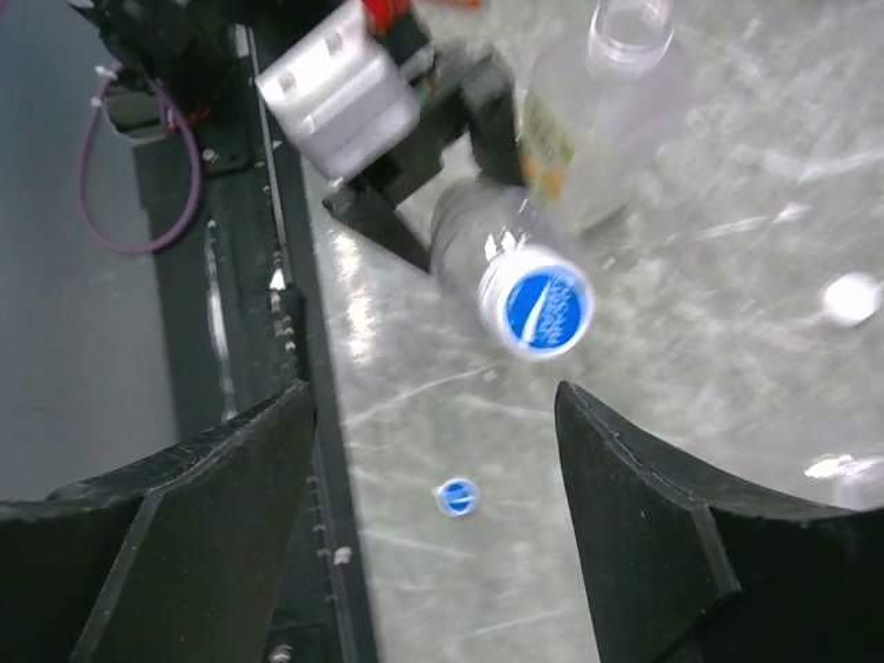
### Using a camera-centered coordinate system with x right, y down, z forward, where is the yellow label, in millimetres?
(64, -118, 361)

